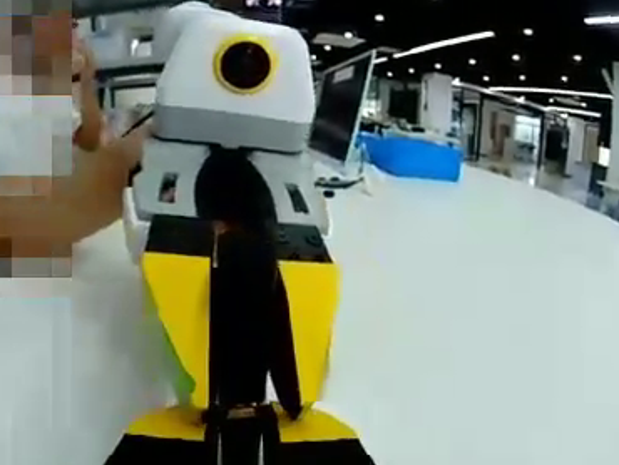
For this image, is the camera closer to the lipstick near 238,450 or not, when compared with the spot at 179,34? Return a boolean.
True

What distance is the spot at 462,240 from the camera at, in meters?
Depth: 0.425 meters.

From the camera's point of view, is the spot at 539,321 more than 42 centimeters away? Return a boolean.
False

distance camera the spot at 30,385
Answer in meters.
It's roughly 0.128 meters from the lens.

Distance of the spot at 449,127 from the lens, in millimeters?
Around 5153 millimeters.

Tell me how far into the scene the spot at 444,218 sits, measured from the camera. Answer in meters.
0.522 meters, roughly.

